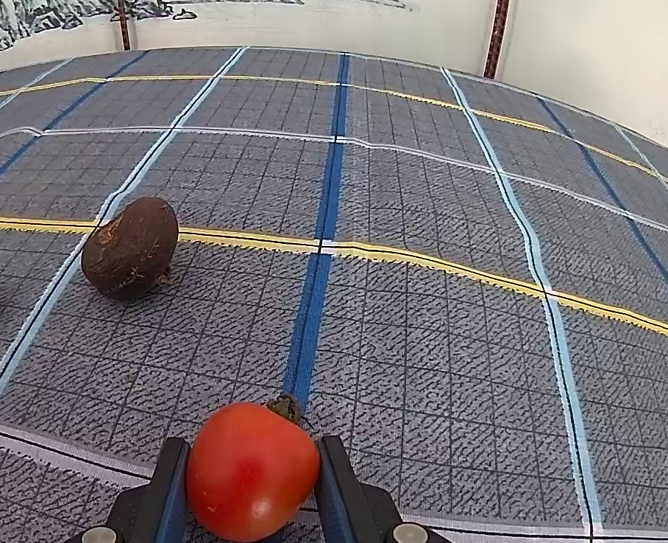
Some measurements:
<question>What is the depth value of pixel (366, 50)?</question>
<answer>0.531m.</answer>
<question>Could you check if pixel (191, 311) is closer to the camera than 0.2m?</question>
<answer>Yes.</answer>
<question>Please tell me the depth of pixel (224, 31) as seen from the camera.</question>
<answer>0.524m.</answer>
